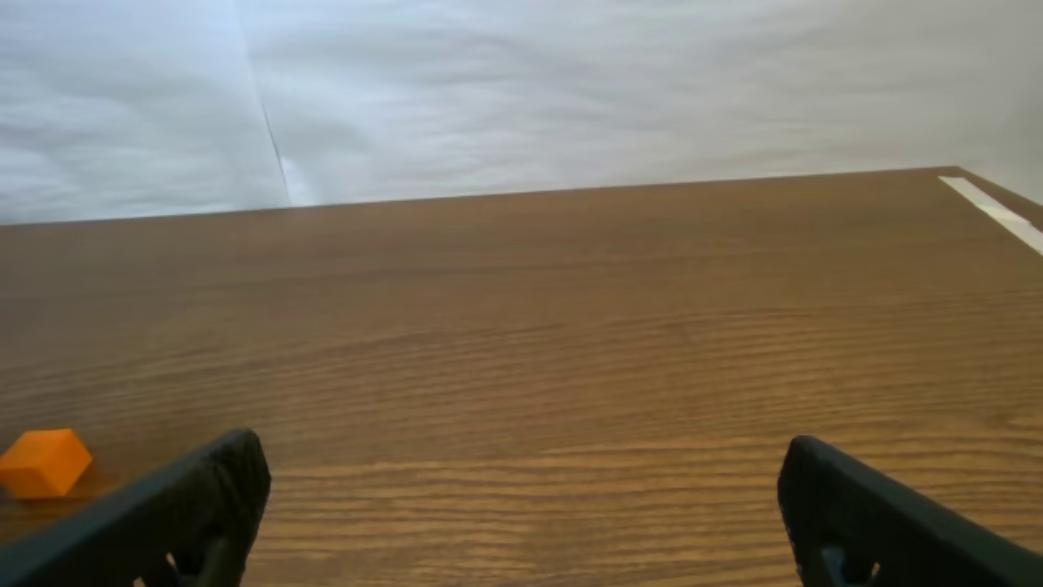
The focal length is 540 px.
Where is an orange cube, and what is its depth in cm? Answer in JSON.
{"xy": [43, 463], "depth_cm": 29.0}
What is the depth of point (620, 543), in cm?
26.2
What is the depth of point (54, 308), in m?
0.464
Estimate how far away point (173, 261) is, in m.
0.529
